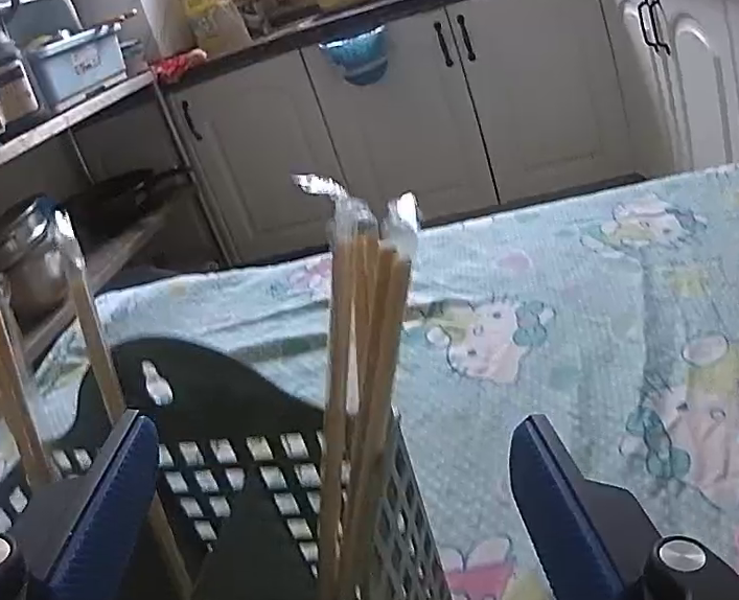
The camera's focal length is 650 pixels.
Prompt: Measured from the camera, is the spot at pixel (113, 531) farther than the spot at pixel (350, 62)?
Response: no

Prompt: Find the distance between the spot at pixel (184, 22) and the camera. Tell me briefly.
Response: Approximately 6.9 feet.

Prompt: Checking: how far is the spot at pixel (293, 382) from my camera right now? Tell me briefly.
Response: Depth: 1.5 feet.

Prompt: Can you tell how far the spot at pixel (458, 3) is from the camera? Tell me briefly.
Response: I'd estimate 5.0 feet.

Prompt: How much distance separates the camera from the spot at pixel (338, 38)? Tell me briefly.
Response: 5.3 feet from the camera.

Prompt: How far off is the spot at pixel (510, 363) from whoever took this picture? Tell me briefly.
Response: Looks like 1.3 feet.

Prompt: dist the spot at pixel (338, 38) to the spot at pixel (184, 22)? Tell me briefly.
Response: I'd say 2.7 feet.

